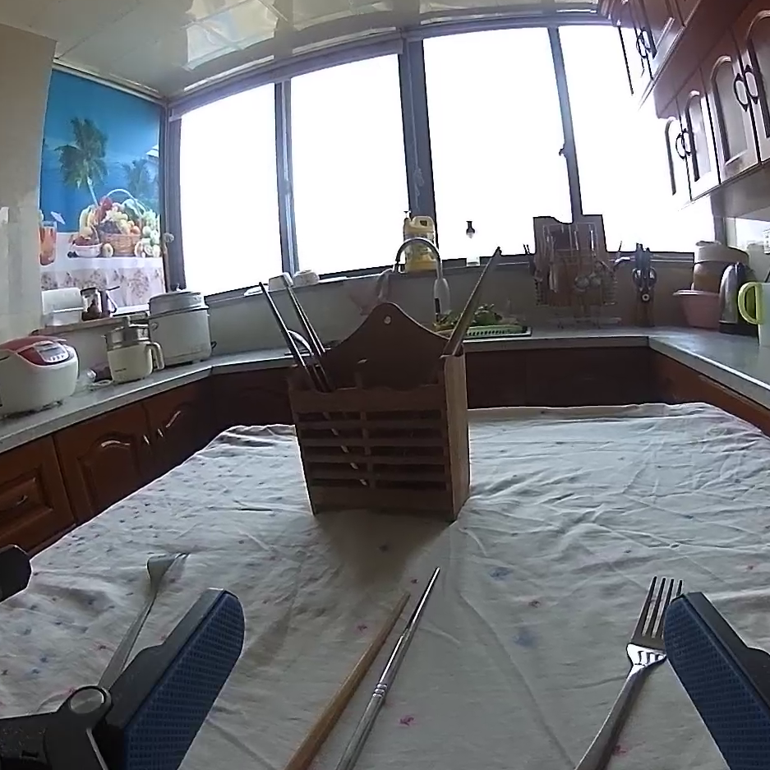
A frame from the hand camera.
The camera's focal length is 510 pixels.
Q1. Suppose a robot must pull the floral cloth seen at (587, 504), not push it, so it ends up further off-centre in the image. Which side of the floral cloth seen at (587, 504) should the gripper hold, left or right?
A1. right

Q2. Would the part of the floral cloth seen at (587, 504) survive a crop that discards the left half of the image?
A2. yes

